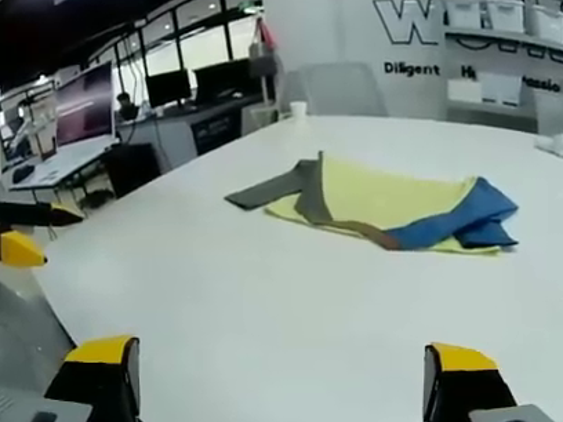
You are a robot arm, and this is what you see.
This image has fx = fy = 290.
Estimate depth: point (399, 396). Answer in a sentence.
The camera is separated from point (399, 396) by 187 mm.

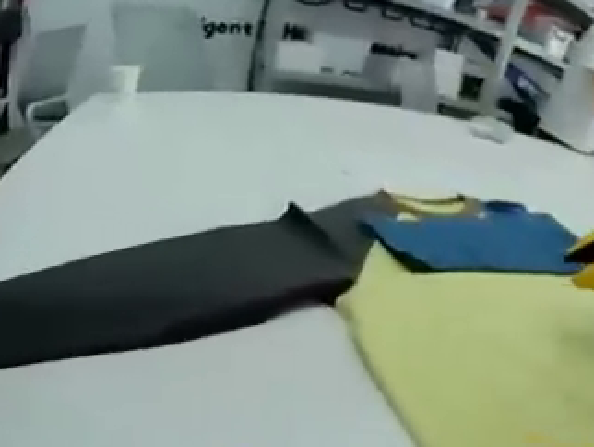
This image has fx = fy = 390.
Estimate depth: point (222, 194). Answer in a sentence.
The camera is separated from point (222, 194) by 413 mm.

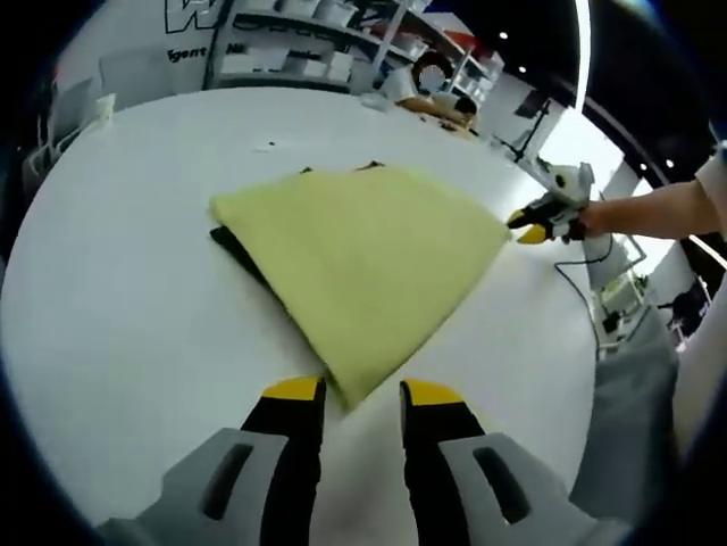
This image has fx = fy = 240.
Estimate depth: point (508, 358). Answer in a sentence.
The camera is separated from point (508, 358) by 189 mm.

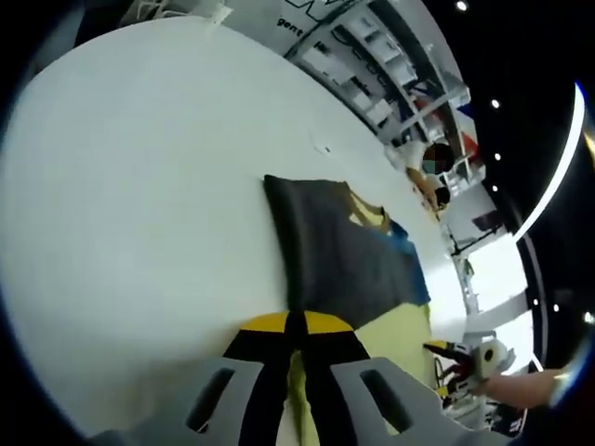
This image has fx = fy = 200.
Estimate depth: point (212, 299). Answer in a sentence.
The camera is separated from point (212, 299) by 103 mm.

